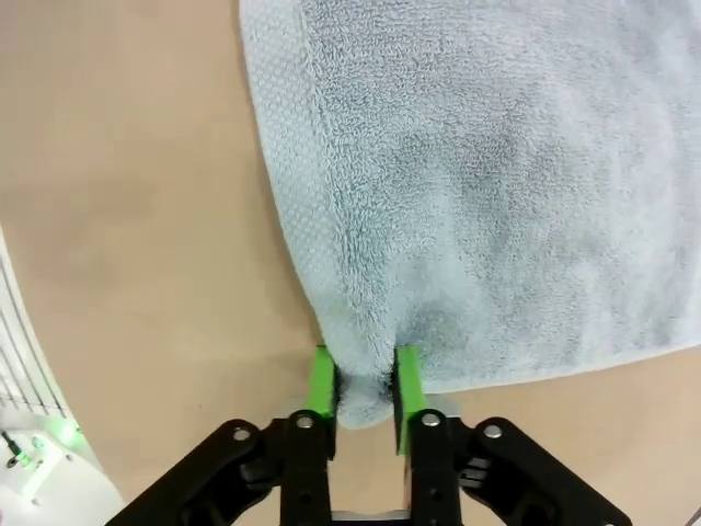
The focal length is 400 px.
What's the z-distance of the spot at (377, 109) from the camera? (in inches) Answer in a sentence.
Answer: From the viewpoint of this photo, the spot at (377, 109) is 4.3 in away.
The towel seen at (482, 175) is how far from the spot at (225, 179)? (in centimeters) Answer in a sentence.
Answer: The actual distance between the spot at (225, 179) and the towel seen at (482, 175) is close to 8.5 cm.
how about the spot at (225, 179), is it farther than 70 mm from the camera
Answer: Yes
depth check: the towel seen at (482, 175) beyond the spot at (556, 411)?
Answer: No
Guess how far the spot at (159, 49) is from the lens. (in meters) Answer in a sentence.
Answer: The distance from the camera to the spot at (159, 49) is 0.106 m.
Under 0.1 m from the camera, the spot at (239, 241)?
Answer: No
